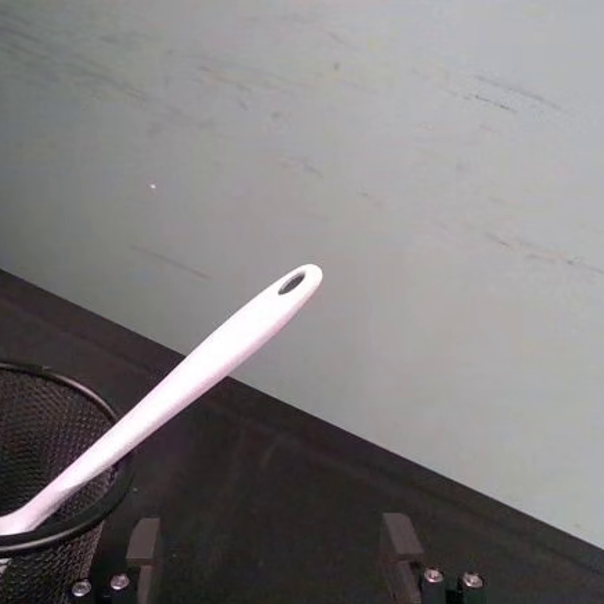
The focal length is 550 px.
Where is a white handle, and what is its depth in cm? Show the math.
Position in the image: (260, 318)
Edges: (24, 521), (319, 268)
Span in pixels = √((319 - 24)² + (521 - 268)²) = 389 px
Real span ≈ 12.8 cm
Depth = focal length · real span / span in pixels = 550 · 12.8 / 389 = 18.1 cm
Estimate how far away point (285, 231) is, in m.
0.69
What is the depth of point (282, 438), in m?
0.39
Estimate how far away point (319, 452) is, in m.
0.39
